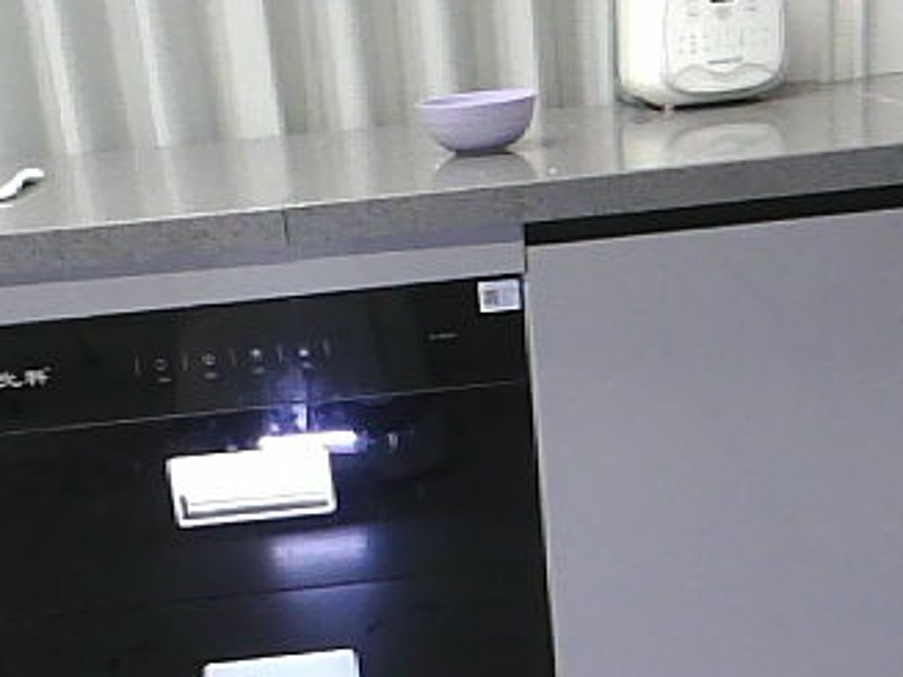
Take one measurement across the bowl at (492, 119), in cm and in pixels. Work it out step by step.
Real span ≈ 11.8 cm
Endpoints: (425, 126), (532, 116)
Span in pixels = √((532 - 425)² + (126 - 116)²) = 107 px
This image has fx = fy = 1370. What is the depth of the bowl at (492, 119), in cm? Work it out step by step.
Distance = focal length × real span / span in pixels = 1370 × 11.8 / 107 = 151.1 cm
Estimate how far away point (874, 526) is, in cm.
146.0
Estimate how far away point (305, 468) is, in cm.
141.6
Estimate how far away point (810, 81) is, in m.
1.859
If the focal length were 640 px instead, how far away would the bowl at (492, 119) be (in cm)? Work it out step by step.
Distance = focal length × real span / span in pixels = 640 × 11.8 / 107 = 70.6 cm
